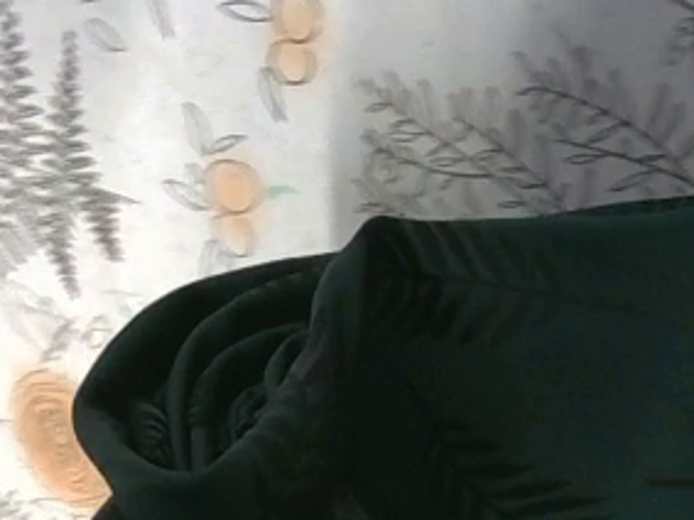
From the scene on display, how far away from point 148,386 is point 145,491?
3.0cm

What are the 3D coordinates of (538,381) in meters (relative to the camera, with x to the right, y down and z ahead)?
(0.024, 0.015, 0.135)

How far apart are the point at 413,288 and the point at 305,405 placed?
0.026 metres

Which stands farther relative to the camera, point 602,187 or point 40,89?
point 40,89

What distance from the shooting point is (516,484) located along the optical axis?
13.7cm

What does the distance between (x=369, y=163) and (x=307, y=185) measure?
0.048ft

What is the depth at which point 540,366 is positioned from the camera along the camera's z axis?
135 millimetres

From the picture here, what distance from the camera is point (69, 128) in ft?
0.753

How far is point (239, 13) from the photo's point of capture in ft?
0.637

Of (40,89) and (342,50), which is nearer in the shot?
(342,50)

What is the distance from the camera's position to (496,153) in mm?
174

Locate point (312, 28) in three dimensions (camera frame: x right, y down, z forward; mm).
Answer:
(-6, -39, 186)

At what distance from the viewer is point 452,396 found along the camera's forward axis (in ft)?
0.454

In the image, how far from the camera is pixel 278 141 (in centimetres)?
19.8

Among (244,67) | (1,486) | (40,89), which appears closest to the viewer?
(244,67)

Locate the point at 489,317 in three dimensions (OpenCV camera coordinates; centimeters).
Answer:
(1.8, 0.8, 13.6)

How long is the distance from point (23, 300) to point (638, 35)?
0.164 meters

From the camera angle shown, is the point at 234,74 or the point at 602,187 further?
the point at 234,74

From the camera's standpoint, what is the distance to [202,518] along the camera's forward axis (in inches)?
4.39

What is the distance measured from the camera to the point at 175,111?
0.690ft

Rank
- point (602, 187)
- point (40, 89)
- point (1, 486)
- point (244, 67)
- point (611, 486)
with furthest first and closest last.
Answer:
point (1, 486)
point (40, 89)
point (244, 67)
point (602, 187)
point (611, 486)

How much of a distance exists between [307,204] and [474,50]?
4.5cm
